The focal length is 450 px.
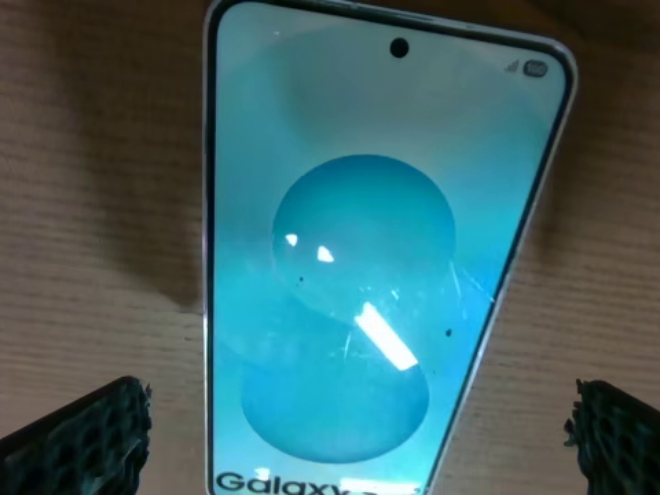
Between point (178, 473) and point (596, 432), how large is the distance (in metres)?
0.12

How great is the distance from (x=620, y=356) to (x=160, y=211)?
0.432 feet

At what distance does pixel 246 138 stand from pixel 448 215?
1.77 inches

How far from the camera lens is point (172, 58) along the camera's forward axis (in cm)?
9.0

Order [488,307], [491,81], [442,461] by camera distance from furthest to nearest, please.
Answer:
[442,461], [488,307], [491,81]

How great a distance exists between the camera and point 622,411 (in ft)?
0.25

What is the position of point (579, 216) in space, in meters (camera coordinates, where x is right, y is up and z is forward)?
(0.060, 0.008, 0.104)

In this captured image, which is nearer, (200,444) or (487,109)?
(487,109)

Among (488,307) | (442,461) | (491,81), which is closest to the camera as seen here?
(491,81)

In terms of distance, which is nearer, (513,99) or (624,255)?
(513,99)

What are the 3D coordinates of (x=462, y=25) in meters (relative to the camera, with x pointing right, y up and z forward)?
(0.025, 0.042, 0.083)

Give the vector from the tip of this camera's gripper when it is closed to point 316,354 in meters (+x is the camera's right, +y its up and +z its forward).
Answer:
(-0.009, 0.007, 0.018)

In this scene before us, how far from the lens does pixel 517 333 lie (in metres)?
0.12

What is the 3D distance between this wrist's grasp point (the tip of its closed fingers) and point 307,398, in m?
0.03

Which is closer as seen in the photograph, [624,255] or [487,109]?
[487,109]

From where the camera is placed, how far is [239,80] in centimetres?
8.5

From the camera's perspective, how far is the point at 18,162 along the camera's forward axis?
0.10m

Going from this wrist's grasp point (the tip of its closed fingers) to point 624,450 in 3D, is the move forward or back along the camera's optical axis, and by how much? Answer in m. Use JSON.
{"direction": "back", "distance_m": 0.019}

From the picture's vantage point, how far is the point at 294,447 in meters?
0.13

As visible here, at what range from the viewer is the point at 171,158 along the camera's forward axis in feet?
0.32

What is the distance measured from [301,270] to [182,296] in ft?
0.11

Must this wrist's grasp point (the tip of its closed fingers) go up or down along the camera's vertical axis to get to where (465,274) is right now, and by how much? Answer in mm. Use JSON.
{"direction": "up", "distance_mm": 28}

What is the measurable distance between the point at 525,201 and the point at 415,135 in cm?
2.9

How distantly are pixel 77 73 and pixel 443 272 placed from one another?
0.09m

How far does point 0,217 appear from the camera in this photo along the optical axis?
10.6 centimetres

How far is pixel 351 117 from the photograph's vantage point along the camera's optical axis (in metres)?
0.09

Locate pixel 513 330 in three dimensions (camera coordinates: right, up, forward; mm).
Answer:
(51, -23, 120)
